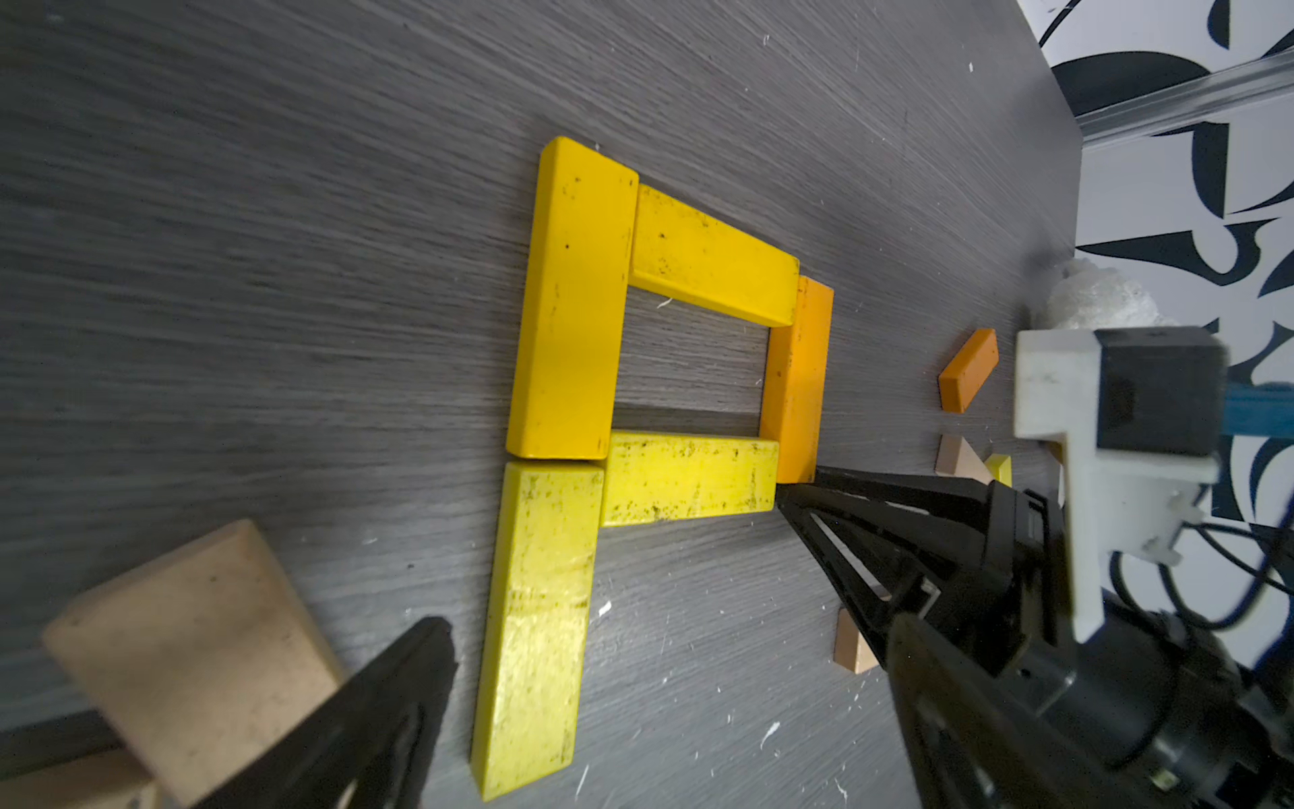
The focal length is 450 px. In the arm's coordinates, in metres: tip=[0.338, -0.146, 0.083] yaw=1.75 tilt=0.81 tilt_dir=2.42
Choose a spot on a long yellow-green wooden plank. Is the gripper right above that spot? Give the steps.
Long yellow-green wooden plank: at (541, 582)
Spot straight below the gripper: (547, 568)
Error right in the image: about -0.003 m
Error up in the image: about -0.004 m
Image right, in the arm's axes = (cos(yaw), sin(yaw)) = (cos(1.75), sin(1.75)) = (-0.178, 0.984)
Image up, in the arm's axes = (-sin(yaw), cos(yaw)) = (-0.984, -0.178)
Move = error right * image right + error up * image up = -0.003 * (-0.178, 0.984) + (-0.004) * (-0.984, -0.178) = (0.004, -0.002) m
New position = tip + move = (0.338, -0.146) + (0.004, -0.002) = (0.342, -0.148) m
Length of the move = sqrt(0.004^2 + (-0.002)^2) = 0.004 m
Lined up (within 0.02 m)? 0.004 < 0.02, so yes
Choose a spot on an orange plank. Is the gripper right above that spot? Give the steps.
Orange plank: at (797, 344)
Spot straight below the gripper: (547, 568)
Error right in the image: about 0.121 m
Error up in the image: about 0.069 m
Image right, in the arm's axes = (cos(yaw), sin(yaw)) = (cos(1.75), sin(1.75)) = (-0.178, 0.984)
Image up, in the arm's axes = (-sin(yaw), cos(yaw)) = (-0.984, -0.178)
Move = error right * image right + error up * image up = 0.121 * (-0.178, 0.984) + 0.069 * (-0.984, -0.178) = (-0.089, 0.107) m
New position = tip + move = (0.338, -0.146) + (-0.089, 0.107) = (0.249, -0.039) m
Length of the move = sqrt((-0.089)^2 + 0.107^2) = 0.139 m
Lined up (within 0.02 m)? 0.139 >= 0.02, so no
